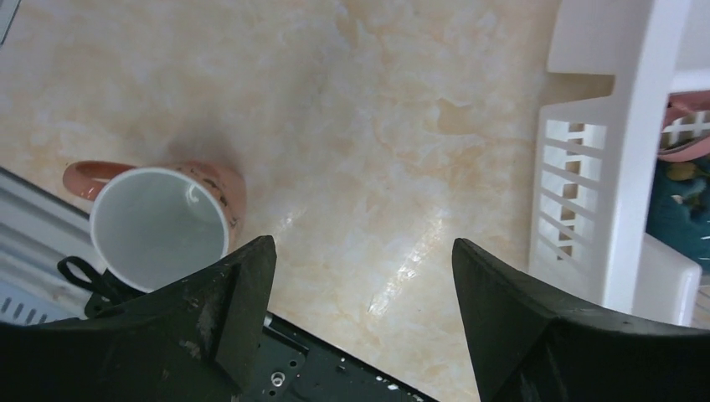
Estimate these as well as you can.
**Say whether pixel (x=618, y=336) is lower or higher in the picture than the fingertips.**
lower

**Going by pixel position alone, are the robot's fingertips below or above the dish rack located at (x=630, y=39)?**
below

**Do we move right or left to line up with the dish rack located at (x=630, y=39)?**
right

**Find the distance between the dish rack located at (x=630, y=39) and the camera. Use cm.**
about 17.1 cm

